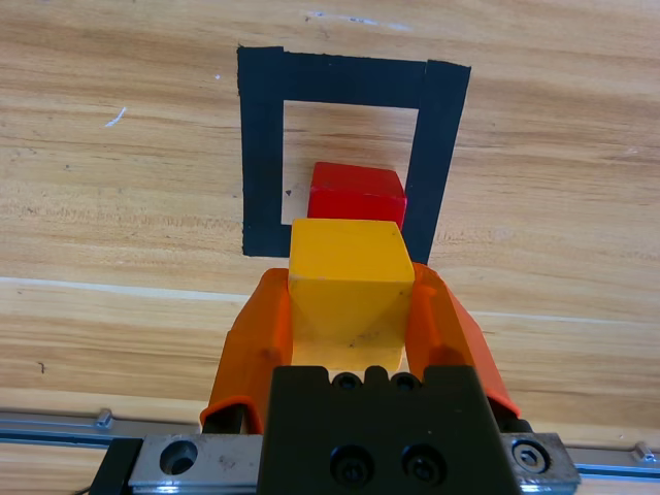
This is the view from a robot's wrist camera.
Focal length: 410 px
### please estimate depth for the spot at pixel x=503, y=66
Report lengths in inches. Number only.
6.9

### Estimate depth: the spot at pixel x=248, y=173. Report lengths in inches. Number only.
7.9

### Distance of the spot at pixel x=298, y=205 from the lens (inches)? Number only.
8.2

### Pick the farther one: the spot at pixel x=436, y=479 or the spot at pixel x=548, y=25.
spot at pixel x=548, y=25

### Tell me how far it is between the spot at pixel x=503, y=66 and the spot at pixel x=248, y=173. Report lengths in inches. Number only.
5.0

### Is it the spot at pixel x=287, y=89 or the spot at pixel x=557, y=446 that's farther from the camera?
spot at pixel x=287, y=89

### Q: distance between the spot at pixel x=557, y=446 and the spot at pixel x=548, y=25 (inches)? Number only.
6.6

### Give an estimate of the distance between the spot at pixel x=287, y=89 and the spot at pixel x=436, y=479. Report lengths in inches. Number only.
6.5

